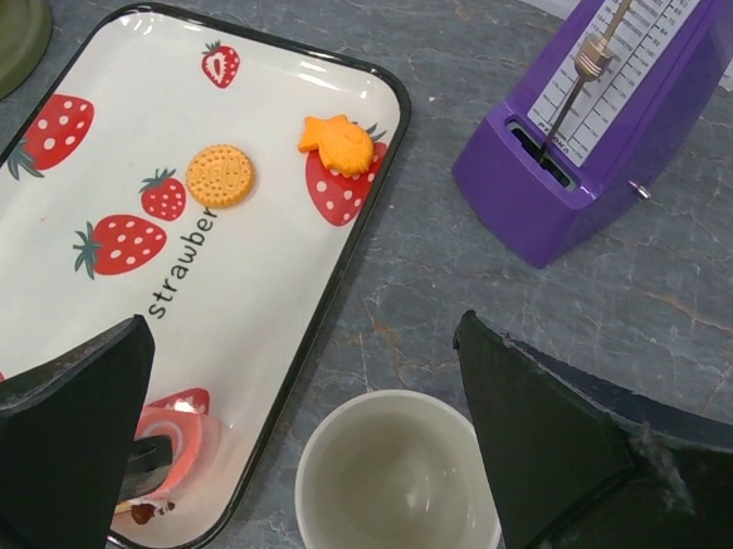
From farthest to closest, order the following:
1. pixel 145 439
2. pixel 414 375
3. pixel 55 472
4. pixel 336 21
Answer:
pixel 336 21 → pixel 414 375 → pixel 145 439 → pixel 55 472

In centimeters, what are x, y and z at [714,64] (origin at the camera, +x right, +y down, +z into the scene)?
(15.5, -9.4, 25.8)

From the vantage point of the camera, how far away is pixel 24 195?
370 mm

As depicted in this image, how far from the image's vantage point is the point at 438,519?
0.301 metres

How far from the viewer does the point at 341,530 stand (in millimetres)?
261

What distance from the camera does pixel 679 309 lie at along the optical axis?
1.173 ft

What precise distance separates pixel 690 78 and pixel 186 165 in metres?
0.302

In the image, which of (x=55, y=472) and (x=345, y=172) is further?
(x=345, y=172)

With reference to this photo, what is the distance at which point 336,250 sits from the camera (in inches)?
14.21

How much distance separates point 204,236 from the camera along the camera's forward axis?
1.188 feet

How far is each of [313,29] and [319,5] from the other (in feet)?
0.088

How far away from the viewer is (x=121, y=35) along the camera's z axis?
416mm

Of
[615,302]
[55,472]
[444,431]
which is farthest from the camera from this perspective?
[615,302]

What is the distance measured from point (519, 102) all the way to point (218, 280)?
0.703 feet

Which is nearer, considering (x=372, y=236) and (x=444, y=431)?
(x=444, y=431)

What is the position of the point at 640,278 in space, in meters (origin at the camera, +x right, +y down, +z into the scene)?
(0.173, 0.002, 0.365)

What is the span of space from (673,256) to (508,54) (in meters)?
0.190

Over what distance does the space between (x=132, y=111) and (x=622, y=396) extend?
15.84 inches

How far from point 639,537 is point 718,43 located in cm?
24.2

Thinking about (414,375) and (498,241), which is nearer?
(414,375)

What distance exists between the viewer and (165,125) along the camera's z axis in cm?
39.4

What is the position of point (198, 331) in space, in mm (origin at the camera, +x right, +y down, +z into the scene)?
(-108, 36, 338)

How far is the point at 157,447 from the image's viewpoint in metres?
0.270
